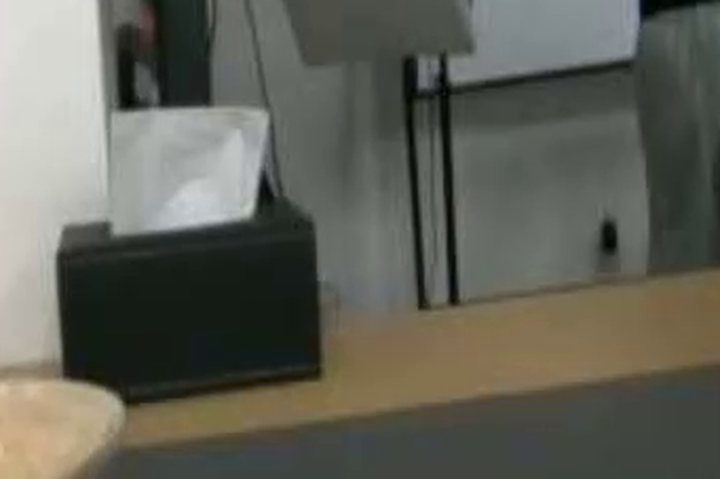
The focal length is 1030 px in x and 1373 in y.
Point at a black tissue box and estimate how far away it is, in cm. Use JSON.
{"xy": [195, 311], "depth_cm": 78.4}
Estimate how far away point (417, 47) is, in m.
2.09
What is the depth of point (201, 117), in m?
0.83
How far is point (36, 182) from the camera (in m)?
0.93
